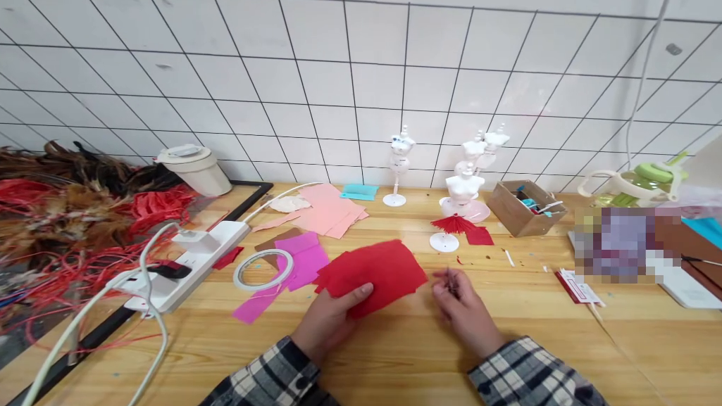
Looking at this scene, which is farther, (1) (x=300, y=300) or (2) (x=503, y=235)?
(2) (x=503, y=235)

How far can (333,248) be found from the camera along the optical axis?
48.2cm

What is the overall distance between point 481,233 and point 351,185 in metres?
0.39

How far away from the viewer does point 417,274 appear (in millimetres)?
302

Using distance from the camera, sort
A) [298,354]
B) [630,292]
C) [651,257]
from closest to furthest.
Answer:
[298,354] < [630,292] < [651,257]

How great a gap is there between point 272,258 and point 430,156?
0.46 meters

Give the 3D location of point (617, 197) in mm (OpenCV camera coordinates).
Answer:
(568, -13, 388)

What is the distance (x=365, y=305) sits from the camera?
304mm

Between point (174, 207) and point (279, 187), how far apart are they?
0.727 feet

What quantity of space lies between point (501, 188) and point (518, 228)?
5.03 inches

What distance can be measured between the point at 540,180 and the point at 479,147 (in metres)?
0.40

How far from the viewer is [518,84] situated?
1.187 feet

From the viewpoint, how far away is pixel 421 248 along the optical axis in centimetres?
45.8

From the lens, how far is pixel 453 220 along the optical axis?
0.37 metres

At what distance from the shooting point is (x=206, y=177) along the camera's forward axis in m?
0.59

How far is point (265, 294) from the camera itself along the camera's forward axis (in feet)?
1.34

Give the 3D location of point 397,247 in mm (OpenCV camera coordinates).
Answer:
(58, 88, 332)

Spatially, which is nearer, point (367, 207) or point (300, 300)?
point (300, 300)

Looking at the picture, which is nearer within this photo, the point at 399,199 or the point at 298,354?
the point at 298,354

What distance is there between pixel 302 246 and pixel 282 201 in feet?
0.60

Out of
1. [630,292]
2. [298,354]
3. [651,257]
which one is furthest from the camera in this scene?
[651,257]

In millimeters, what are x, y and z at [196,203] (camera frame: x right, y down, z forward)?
(-407, -2, 652)

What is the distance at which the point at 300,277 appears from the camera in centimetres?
42.6
